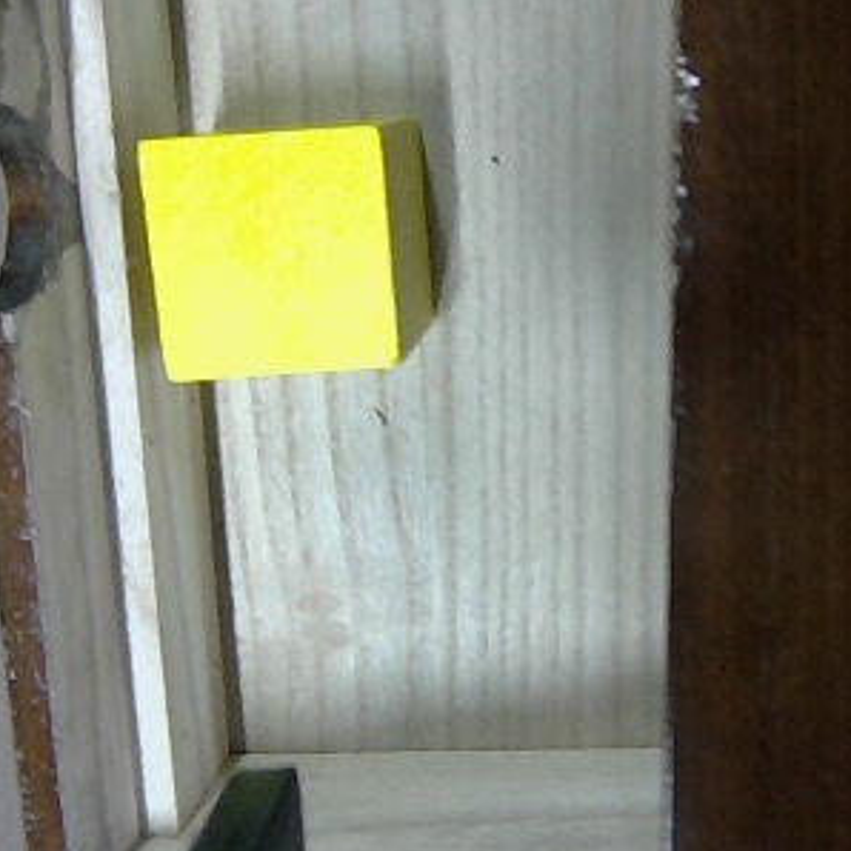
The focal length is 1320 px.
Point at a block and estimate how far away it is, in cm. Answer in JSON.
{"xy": [286, 232], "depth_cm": 26.7}
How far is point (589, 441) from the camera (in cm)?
32.5
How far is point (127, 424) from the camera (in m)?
0.286
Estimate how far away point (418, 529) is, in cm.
33.0
